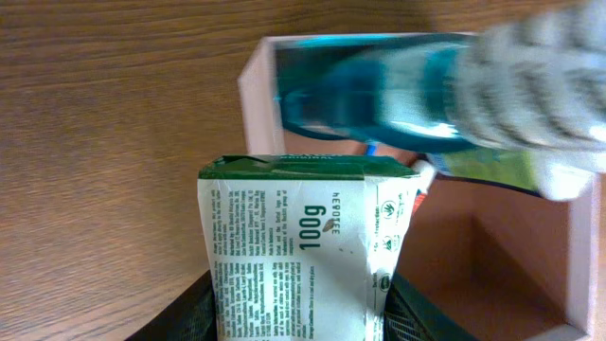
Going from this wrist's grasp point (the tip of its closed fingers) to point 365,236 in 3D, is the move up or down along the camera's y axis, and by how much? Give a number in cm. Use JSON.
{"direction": "up", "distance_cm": 1.9}

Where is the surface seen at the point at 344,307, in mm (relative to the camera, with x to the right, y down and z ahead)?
(10, 33, 75)

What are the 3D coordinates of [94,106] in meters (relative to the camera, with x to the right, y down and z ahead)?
(-0.125, -0.039, 0.182)

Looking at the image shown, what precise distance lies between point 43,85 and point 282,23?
148 mm

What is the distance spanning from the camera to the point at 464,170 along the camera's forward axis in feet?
0.683

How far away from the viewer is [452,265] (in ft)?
0.899

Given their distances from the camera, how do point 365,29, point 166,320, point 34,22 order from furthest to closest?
point 365,29
point 34,22
point 166,320

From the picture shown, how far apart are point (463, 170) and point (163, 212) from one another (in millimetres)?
203

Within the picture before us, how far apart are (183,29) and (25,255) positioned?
0.165m

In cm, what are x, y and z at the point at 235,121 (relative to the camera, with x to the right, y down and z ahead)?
(-4.6, -3.3, 20.6)

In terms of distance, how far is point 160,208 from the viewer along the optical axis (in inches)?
7.83

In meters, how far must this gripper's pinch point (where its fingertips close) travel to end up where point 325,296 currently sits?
0.023

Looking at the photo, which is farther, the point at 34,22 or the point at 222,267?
the point at 34,22

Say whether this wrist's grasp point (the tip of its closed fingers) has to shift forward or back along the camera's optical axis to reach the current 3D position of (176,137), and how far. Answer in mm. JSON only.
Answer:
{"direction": "forward", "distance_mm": 102}

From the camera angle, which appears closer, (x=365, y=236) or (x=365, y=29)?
(x=365, y=236)

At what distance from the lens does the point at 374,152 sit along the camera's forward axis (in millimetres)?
238

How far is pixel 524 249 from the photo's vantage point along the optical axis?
0.230 meters

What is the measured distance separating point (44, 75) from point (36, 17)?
31mm

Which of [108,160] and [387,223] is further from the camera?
[108,160]

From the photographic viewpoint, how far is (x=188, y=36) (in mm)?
192

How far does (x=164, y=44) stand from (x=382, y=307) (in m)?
0.191

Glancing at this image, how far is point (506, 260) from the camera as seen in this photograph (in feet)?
0.810

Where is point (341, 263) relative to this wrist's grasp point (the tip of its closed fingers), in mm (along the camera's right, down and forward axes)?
(10, -12, -23)

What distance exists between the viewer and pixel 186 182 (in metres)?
0.202

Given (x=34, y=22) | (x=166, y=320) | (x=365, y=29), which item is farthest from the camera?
(x=365, y=29)

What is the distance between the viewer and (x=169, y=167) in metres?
0.198

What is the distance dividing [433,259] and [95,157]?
26.7 centimetres
